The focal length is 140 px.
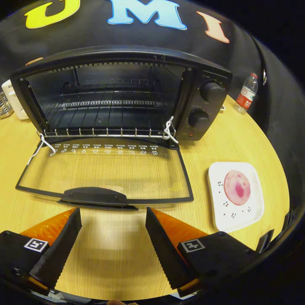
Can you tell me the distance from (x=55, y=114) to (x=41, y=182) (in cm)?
16.2

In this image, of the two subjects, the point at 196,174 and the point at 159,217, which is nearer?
the point at 159,217

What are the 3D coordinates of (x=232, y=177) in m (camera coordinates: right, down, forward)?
(0.179, 0.056, 0.252)

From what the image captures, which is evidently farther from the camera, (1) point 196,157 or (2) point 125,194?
(1) point 196,157

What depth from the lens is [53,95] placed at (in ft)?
0.671

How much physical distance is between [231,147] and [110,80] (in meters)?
0.390

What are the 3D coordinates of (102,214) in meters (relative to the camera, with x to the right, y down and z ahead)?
(-0.069, 0.106, 0.172)

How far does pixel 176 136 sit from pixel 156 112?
0.084 m

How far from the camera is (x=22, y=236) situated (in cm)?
3.9

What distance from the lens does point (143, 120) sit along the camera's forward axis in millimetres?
274

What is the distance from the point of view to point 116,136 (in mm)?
214

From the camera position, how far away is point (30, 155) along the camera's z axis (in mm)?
199

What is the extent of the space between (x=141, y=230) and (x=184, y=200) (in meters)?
0.079

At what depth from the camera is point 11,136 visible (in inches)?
8.28

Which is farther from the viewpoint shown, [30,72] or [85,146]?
[85,146]

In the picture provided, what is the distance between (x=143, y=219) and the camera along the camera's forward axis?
178 mm

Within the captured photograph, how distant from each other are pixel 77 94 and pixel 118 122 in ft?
0.545

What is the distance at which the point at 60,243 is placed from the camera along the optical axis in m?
0.058

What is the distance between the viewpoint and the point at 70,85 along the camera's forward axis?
275mm

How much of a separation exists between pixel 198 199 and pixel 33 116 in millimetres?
333

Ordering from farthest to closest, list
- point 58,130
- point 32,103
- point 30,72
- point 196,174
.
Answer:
point 196,174, point 58,130, point 32,103, point 30,72

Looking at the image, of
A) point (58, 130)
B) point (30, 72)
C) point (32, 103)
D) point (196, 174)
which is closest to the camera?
point (30, 72)

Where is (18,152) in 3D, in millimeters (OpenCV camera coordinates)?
(-295, -3, 192)
